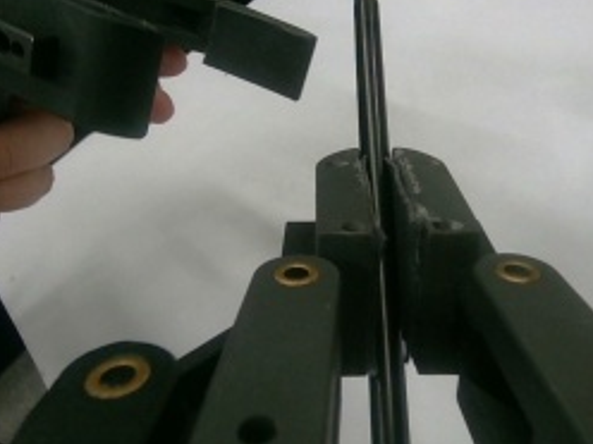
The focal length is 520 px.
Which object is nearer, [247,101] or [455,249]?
[455,249]

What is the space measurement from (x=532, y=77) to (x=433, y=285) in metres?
0.219

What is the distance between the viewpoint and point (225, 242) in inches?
11.13

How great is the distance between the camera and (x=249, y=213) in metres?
0.288

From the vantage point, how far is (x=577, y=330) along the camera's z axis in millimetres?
59

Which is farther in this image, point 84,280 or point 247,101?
point 247,101

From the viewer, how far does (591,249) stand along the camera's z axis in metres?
0.182

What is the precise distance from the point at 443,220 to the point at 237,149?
10.51 inches

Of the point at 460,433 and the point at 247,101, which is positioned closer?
the point at 460,433

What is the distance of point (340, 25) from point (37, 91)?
0.310m

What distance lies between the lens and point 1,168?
0.633ft

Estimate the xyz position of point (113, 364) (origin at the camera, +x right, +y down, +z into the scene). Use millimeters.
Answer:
(-21, 16, 62)

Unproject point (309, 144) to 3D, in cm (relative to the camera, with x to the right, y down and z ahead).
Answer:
(0.8, -4.6, 30.4)

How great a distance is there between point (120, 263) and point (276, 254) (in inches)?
4.31

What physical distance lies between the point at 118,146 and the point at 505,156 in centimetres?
29.9

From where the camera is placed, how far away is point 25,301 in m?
0.339

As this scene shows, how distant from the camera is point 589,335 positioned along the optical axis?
58 millimetres

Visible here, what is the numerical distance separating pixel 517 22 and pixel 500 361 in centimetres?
28.5

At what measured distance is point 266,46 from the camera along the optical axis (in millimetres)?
178

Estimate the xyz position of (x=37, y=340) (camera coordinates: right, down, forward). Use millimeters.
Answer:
(-146, 67, 307)

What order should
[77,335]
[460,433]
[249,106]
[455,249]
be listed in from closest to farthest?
[455,249] < [460,433] < [77,335] < [249,106]

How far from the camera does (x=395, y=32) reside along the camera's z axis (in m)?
0.343

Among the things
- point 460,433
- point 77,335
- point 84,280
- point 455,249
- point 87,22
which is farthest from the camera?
point 84,280
